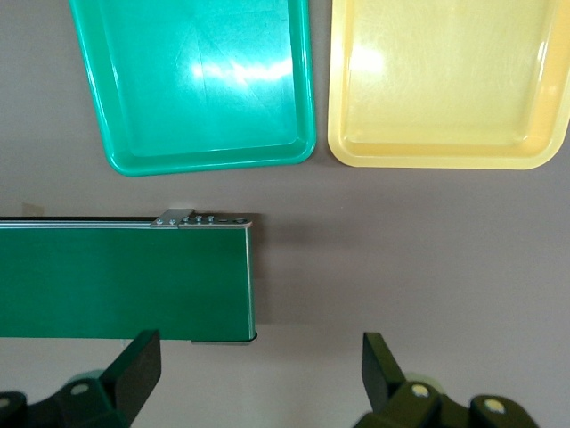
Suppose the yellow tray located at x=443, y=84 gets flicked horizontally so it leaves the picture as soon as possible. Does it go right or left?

right

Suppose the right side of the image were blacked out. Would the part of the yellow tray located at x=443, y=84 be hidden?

yes

